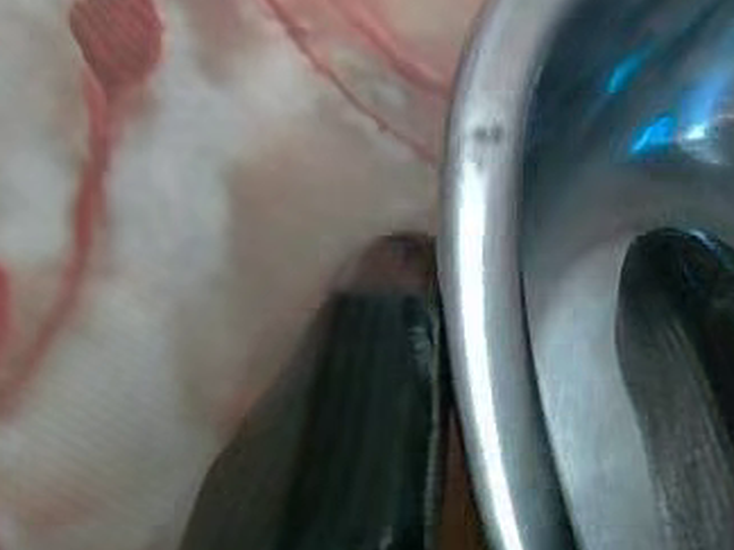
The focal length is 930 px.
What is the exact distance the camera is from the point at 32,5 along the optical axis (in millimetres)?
147

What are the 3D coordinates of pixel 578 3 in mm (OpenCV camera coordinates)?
(26, -34, 111)

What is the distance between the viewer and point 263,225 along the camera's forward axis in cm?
14.2

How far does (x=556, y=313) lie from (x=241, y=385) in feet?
0.154

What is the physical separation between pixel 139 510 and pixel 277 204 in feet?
0.163

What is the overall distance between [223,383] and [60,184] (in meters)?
0.036

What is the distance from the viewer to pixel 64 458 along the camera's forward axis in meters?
0.116

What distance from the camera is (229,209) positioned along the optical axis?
0.141 meters

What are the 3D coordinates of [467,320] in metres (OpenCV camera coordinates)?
(0.009, 0.004, 0.077)

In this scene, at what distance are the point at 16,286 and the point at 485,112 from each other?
68 mm

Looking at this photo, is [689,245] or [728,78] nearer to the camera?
[689,245]

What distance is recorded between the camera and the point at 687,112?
0.151 m

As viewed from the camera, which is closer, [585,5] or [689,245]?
[689,245]

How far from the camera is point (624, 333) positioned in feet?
0.324

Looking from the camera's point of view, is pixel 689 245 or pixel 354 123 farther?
pixel 354 123

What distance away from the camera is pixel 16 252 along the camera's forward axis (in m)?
0.126

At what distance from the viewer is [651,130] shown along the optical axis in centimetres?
15.0

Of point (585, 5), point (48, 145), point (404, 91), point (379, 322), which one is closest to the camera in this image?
point (379, 322)

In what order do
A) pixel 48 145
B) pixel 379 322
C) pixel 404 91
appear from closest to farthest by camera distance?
1. pixel 379 322
2. pixel 48 145
3. pixel 404 91

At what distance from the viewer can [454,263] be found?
0.080 m

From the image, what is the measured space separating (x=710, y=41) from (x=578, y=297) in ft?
0.157

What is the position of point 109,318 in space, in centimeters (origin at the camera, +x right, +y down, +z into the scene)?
(-3.3, 0.5, 12.7)

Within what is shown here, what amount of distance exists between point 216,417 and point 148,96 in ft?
0.173
